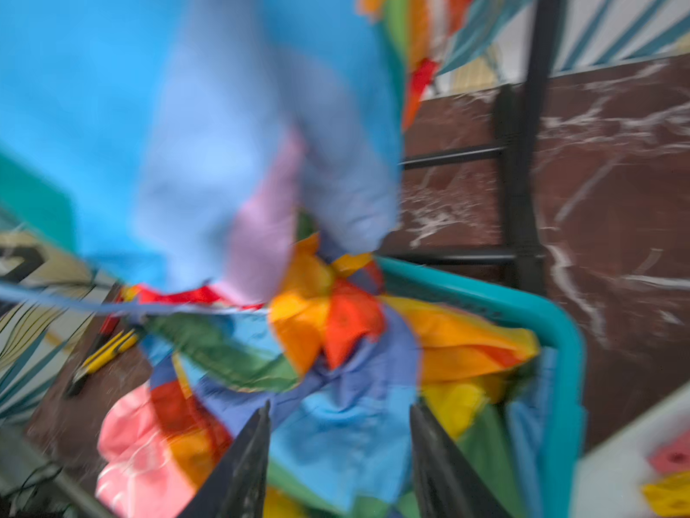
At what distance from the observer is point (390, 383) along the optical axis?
0.619 ft

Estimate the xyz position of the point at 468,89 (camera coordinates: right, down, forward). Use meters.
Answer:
(0.219, -0.283, 0.520)

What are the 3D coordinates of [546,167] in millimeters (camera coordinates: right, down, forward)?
(267, -114, 390)

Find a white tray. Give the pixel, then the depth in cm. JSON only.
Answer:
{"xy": [672, 403], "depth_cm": 20.4}

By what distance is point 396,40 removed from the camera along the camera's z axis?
0.543 feet

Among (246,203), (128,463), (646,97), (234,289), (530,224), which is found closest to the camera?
(246,203)

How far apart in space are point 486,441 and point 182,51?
22.8 centimetres

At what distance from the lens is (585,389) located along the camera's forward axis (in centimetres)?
27.2

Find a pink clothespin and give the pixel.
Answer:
(689, 455)

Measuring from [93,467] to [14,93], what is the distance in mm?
568

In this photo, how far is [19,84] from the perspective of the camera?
0.06 meters

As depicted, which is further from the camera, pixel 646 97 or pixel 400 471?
pixel 646 97

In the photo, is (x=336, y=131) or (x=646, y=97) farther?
(x=646, y=97)

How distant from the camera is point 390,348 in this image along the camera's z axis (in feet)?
0.62

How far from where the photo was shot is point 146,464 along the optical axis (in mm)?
213

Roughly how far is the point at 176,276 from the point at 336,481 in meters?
0.13

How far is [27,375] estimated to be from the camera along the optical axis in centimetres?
56.6

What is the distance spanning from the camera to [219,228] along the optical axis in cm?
10.6

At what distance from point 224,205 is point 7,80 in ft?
0.18

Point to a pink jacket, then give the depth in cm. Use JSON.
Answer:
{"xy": [129, 431], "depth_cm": 24.2}
